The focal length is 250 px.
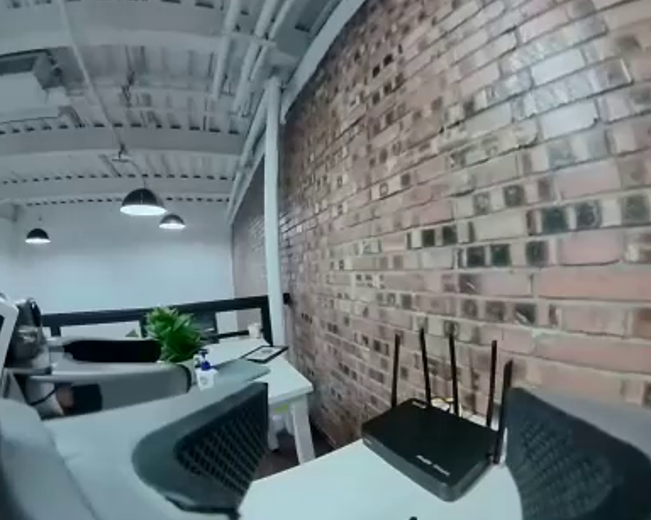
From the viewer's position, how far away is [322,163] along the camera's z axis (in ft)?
4.068

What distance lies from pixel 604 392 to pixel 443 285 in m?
0.419

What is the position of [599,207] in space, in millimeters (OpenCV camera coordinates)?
(430, -89, 262)

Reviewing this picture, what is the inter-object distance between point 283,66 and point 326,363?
2.056 metres

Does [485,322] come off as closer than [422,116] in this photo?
Yes

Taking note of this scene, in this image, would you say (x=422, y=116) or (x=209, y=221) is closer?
(x=422, y=116)

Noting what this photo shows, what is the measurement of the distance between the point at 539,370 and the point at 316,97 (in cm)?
155.7

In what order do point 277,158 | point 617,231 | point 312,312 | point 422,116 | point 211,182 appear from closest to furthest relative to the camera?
point 617,231, point 422,116, point 312,312, point 277,158, point 211,182

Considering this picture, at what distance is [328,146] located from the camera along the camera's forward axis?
46.76 inches

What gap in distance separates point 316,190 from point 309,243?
0.288 meters

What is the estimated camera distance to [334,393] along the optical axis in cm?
125.0

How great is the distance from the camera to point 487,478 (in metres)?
0.298

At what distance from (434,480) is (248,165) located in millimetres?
3513

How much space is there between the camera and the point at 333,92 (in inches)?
44.78

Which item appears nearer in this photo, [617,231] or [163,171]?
[617,231]

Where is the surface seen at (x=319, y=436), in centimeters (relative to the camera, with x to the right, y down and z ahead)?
(-8.2, 114.2, 149.9)

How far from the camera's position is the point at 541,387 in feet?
1.151

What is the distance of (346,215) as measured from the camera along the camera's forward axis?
1.035 m

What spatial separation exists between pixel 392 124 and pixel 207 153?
295.6cm

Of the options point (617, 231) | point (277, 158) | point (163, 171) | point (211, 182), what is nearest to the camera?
point (617, 231)

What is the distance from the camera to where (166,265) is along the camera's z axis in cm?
473.2

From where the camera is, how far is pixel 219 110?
8.714ft

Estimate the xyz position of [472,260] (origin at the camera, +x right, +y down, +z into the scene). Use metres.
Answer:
(0.324, 0.000, 0.509)
